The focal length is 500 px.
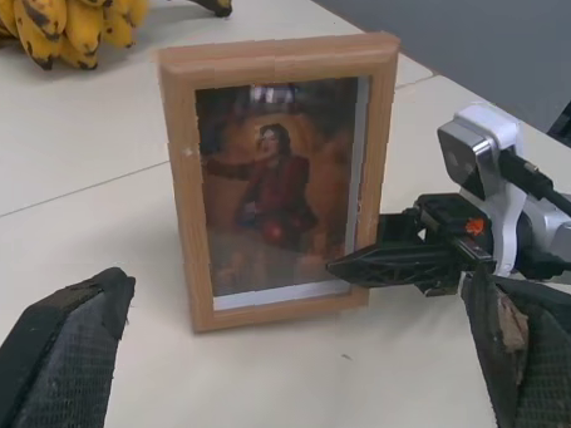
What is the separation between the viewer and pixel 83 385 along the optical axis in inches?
2.94

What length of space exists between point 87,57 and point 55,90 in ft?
0.17

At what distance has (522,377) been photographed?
3.19 inches

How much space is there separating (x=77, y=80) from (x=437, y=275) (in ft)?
1.23

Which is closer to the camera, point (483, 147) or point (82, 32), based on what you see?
point (483, 147)

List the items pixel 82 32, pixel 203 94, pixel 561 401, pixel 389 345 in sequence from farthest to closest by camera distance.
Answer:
1. pixel 82 32
2. pixel 389 345
3. pixel 203 94
4. pixel 561 401

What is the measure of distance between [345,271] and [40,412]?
0.783 feet

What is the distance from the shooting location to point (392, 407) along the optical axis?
29.4 centimetres

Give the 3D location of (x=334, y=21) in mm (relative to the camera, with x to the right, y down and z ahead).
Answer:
(75, -299, 802)

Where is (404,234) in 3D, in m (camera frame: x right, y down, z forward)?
(0.074, 0.013, 0.315)

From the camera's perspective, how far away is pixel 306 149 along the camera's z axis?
259 mm

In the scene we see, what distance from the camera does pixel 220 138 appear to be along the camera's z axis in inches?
9.52

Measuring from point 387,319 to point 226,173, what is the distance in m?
0.16

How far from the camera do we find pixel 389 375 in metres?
0.31

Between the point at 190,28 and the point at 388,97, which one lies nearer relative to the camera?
the point at 388,97

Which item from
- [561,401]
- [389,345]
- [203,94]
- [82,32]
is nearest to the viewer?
[561,401]

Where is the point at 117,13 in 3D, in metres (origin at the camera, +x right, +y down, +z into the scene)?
(-0.163, -0.194, 0.483)

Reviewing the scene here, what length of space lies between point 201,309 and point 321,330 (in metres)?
0.08

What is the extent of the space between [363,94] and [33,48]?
336 millimetres

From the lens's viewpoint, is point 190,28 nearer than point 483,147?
No

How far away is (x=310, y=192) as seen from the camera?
10.69 inches

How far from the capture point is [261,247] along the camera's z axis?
0.28m

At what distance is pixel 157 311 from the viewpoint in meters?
0.30
